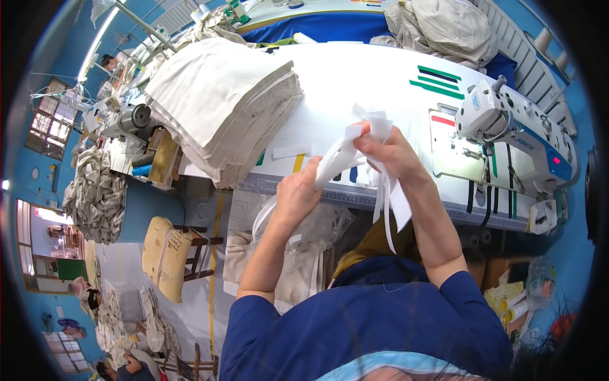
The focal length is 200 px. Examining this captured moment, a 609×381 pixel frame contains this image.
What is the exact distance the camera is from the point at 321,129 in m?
0.451

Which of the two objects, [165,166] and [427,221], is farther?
[165,166]

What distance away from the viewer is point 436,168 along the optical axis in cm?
37.9

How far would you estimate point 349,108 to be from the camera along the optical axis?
0.434 metres

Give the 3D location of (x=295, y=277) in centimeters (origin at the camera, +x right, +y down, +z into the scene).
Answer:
(-3.0, 31.3, 69.3)

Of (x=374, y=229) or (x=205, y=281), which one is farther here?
(x=205, y=281)

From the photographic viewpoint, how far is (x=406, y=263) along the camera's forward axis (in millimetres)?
414

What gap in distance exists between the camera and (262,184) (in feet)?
1.591

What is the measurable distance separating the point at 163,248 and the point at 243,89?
896 mm

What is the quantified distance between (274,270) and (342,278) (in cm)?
22.2

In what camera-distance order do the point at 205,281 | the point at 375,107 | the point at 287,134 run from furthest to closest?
the point at 205,281 → the point at 287,134 → the point at 375,107

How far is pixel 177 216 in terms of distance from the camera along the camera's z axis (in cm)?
134.1

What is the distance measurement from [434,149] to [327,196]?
29.3 cm

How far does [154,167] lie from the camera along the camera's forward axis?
503 mm

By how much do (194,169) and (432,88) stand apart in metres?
0.764

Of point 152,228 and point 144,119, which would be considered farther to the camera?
point 152,228

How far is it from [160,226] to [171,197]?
651 millimetres

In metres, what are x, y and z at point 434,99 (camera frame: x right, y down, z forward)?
(0.360, -0.261, 0.399)

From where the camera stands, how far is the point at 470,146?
357mm

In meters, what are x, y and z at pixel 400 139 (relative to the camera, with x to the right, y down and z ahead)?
(0.141, -0.079, 0.251)

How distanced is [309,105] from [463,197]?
1.497 ft

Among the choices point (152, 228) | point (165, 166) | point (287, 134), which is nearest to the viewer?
point (287, 134)

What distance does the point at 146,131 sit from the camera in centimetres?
54.1
